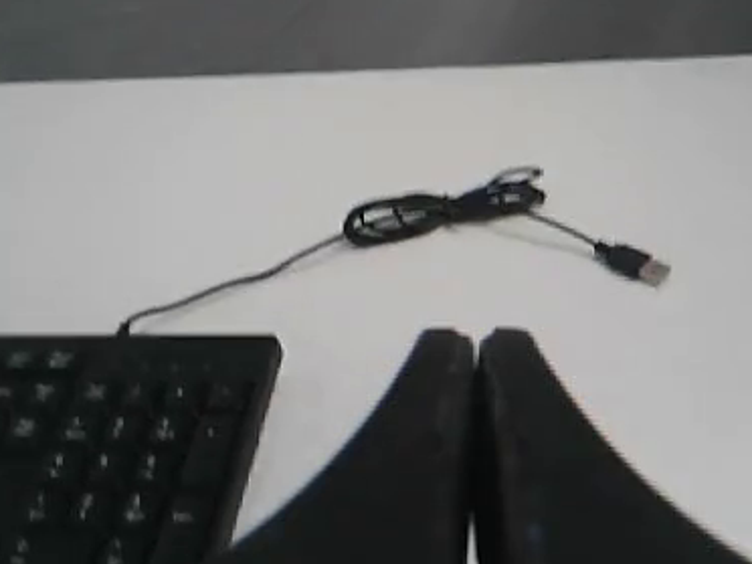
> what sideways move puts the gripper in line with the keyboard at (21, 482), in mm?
175 mm to the left
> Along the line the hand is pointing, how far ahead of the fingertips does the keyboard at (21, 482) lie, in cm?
23.4 cm
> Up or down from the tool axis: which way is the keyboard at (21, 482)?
down
